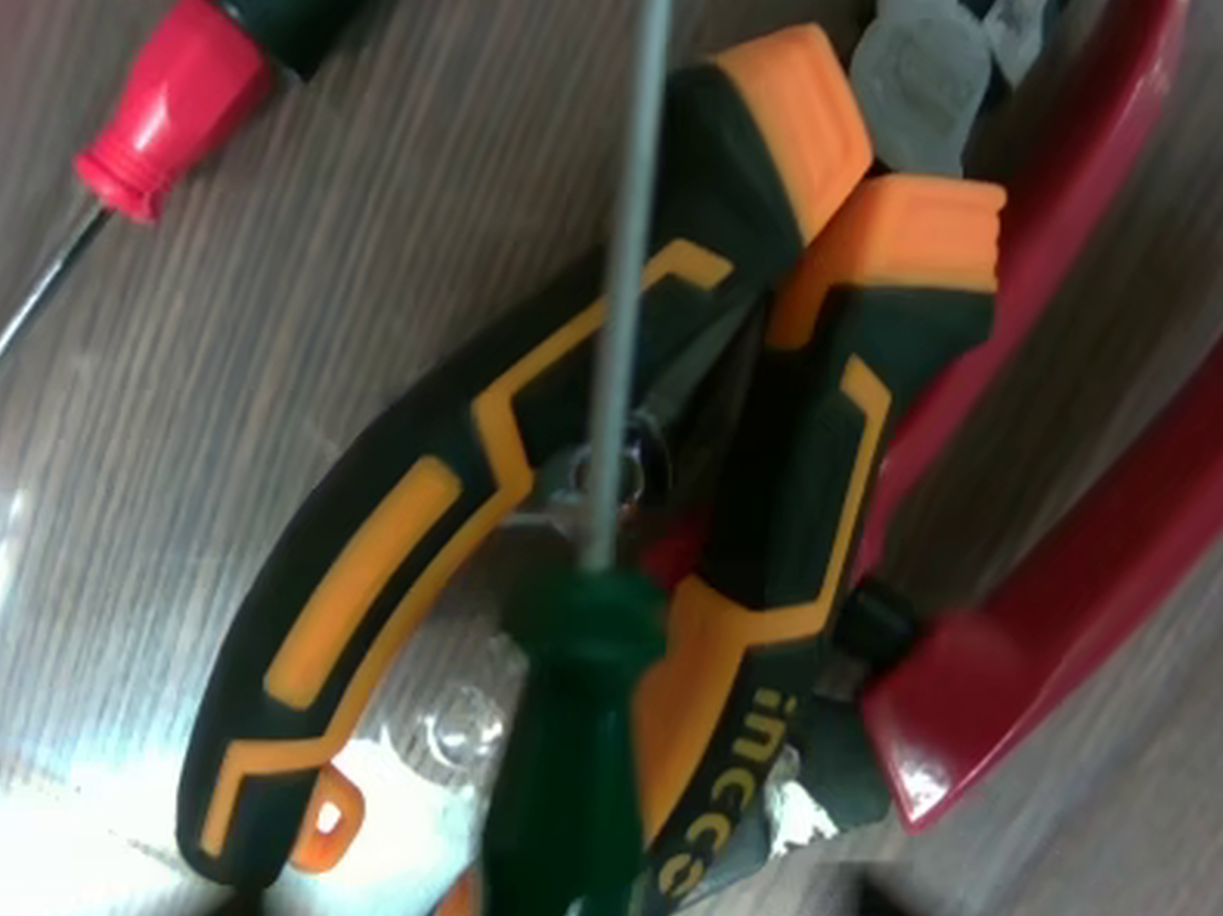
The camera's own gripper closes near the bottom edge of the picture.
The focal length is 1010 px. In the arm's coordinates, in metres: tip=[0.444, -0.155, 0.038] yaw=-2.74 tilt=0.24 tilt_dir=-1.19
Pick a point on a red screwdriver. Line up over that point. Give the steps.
Red screwdriver: at (239, 41)
Spot straight below the gripper: (561, 910)
Gap right in the picture ~ -0.035 m
Gap up in the picture ~ 0.083 m
Picture right, in the arm's axes = (cos(yaw), sin(yaw)) = (cos(-2.74), sin(-2.74)) = (-0.920, -0.391)
Picture up, in the arm's axes = (-sin(yaw), cos(yaw)) = (0.391, -0.920)
Move = gap right * picture right + gap up * picture up = -0.035 * (-0.920, -0.391) + 0.083 * (0.391, -0.920) = (0.065, -0.063) m
Goal = tip + move = (0.444, -0.155) + (0.065, -0.063) = (0.509, -0.218) m
Distance to move = sqrt(0.065**2 + (-0.063)**2) = 0.091 m
Lined up before the move (within 0.02 m)? 0.091 >= 0.02, so no
